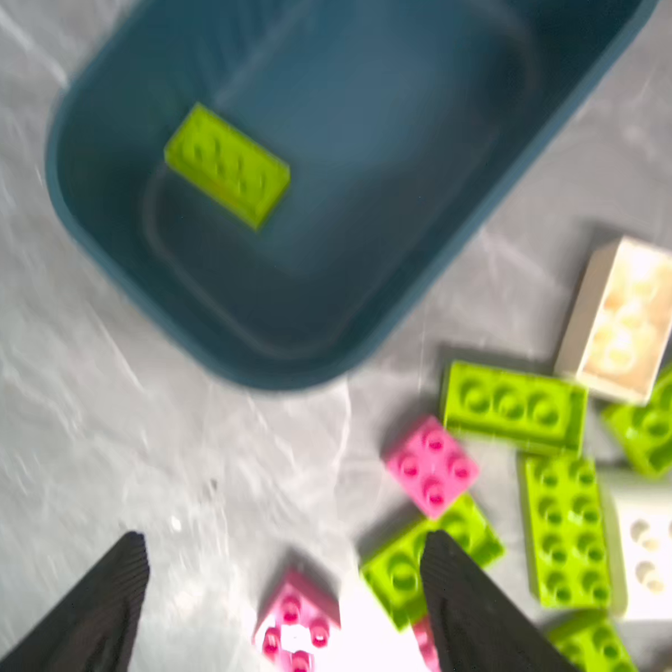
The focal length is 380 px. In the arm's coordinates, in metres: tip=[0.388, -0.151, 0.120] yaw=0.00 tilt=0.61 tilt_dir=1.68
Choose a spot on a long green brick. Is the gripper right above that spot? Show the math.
Long green brick: at (520, 409)
Going straight down, the gripper lands at: (301, 471)
Error right in the image ~ 0.108 m
Error up in the image ~ 0.031 m
Image right, in the arm's axes = (cos(yaw), sin(yaw)) = (cos(0.00), sin(0.00)) = (1.000, 0.000)
Image up, in the arm's axes = (-sin(yaw), cos(yaw)) = (0.000, 1.000)
Move = error right * image right + error up * image up = 0.108 * (1.000, 0.000) + 0.031 * (0.000, 1.000) = (0.108, 0.031) m
Target = tip + move = (0.388, -0.151) + (0.108, 0.031) = (0.496, -0.120) m
Distance to move = sqrt(0.108**2 + 0.031**2) = 0.112 m
Lined up (within 0.02 m)? 0.112 >= 0.02, so no
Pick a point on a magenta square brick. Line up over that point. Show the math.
Magenta square brick: at (430, 465)
Going straight down, the gripper lands at: (301, 471)
Error right in the image ~ 0.062 m
Error up in the image ~ 0.007 m
Image right, in the arm's axes = (cos(yaw), sin(yaw)) = (cos(0.00), sin(0.00)) = (1.000, 0.000)
Image up, in the arm's axes = (-sin(yaw), cos(yaw)) = (0.000, 1.000)
Move = error right * image right + error up * image up = 0.062 * (1.000, 0.000) + 0.007 * (0.000, 1.000) = (0.062, 0.007) m
Target = tip + move = (0.388, -0.151) + (0.062, 0.007) = (0.450, -0.144) m
Distance to move = sqrt(0.062**2 + 0.007**2) = 0.062 m
Lined up to begin with (within 0.02 m)? 0.062 >= 0.02, so no
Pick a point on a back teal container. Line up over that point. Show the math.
Back teal container: at (408, 101)
Going straight down, the gripper lands at: (301, 471)
Error right in the image ~ 0.061 m
Error up in the image ~ 0.186 m
Image right, in the arm's axes = (cos(yaw), sin(yaw)) = (cos(0.00), sin(0.00)) = (1.000, 0.000)
Image up, in the arm's axes = (-sin(yaw), cos(yaw)) = (0.000, 1.000)
Move = error right * image right + error up * image up = 0.061 * (1.000, 0.000) + 0.186 * (0.000, 1.000) = (0.061, 0.186) m
Target = tip + move = (0.388, -0.151) + (0.061, 0.186) = (0.449, 0.035) m
Distance to move = sqrt(0.061**2 + 0.186**2) = 0.196 m
Lined up to begin with (within 0.02 m)? 0.196 >= 0.02, so no
